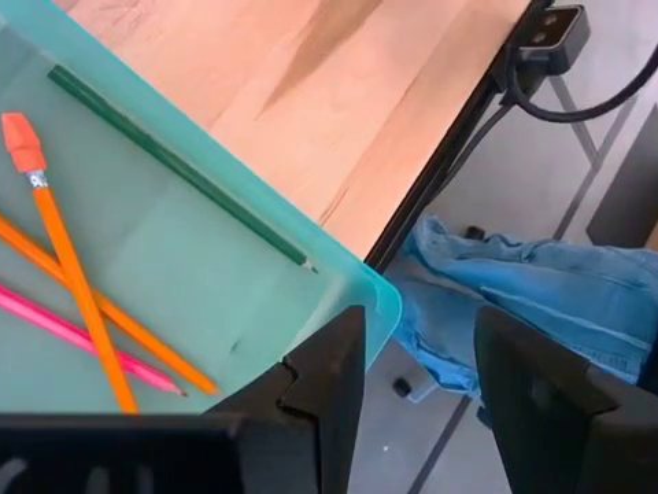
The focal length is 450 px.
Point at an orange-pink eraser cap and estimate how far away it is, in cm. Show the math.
Location: (19, 135)
Edge pixels: (12, 113), (31, 170)
Apparent span = sqrt((31 - 12)^2 + (170 - 113)^2) = 60 px
Actual span: about 2.5 cm
Distance from the camera = focal length * actual span / apparent span = 450 * 2.5 / 60 = 18.8 cm
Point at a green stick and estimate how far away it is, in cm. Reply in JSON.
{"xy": [62, 77], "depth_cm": 20.0}
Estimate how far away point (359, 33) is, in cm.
28.8
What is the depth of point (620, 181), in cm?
235.9
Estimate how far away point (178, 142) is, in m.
0.24
